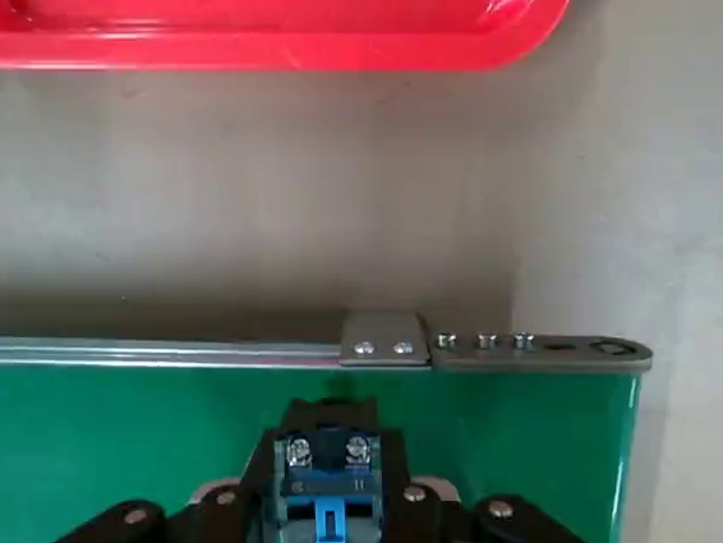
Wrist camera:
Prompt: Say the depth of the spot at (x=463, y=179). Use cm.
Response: Approx. 23.1 cm

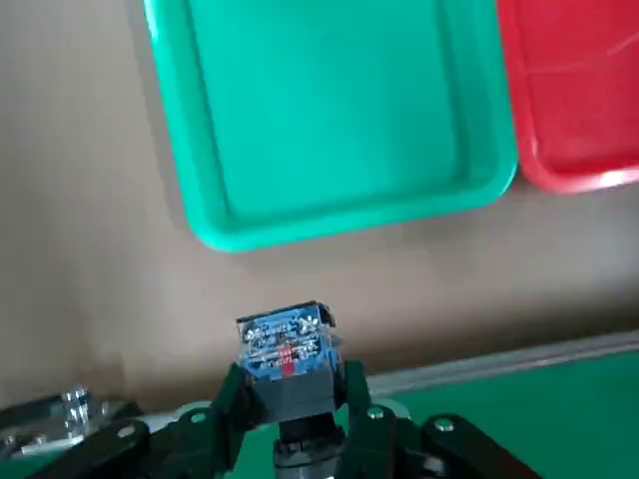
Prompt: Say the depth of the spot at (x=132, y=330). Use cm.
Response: Approx. 35.0 cm

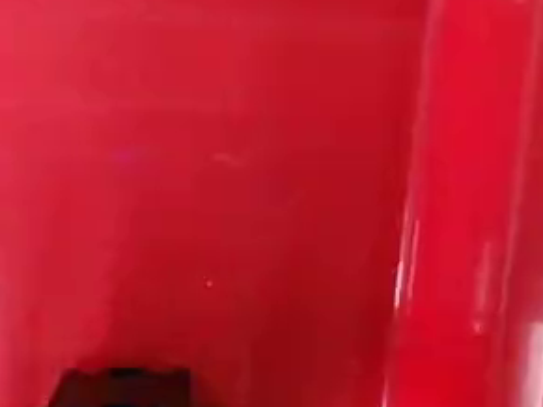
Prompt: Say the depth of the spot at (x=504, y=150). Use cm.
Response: Approx. 15.0 cm

